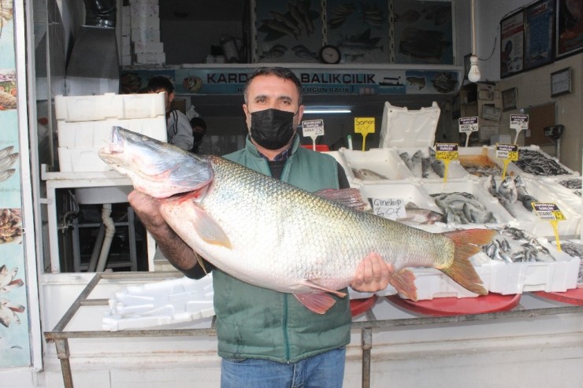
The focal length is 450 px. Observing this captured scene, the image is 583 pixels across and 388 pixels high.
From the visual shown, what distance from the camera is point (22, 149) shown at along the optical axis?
2.91 m

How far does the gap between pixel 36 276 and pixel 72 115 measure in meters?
1.13

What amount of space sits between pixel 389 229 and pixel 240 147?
8.03m

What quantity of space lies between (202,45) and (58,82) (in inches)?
271

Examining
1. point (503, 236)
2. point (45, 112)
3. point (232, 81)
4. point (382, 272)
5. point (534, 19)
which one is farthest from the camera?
point (232, 81)

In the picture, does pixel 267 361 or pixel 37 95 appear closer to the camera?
pixel 267 361

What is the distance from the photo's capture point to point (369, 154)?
408cm

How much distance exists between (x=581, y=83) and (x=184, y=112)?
5.92 meters

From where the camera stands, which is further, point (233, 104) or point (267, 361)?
point (233, 104)

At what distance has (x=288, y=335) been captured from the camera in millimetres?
1811

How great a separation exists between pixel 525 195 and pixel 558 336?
106cm

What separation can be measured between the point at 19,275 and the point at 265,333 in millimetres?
2051

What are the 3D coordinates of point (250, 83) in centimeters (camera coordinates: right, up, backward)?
(-19, 50, -204)

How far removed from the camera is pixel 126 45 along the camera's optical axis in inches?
284

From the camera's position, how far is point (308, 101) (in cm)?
855

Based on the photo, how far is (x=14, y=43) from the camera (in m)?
2.87

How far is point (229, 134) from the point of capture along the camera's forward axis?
9.66 meters

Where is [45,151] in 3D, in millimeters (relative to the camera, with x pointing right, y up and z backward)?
(-1806, 312, -3312)

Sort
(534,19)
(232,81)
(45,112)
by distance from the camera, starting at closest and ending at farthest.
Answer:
(45,112)
(534,19)
(232,81)

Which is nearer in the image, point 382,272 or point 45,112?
point 382,272

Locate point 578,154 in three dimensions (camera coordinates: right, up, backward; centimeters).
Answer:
(365, 50, -575)

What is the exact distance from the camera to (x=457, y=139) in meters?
8.24

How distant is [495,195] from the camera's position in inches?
140
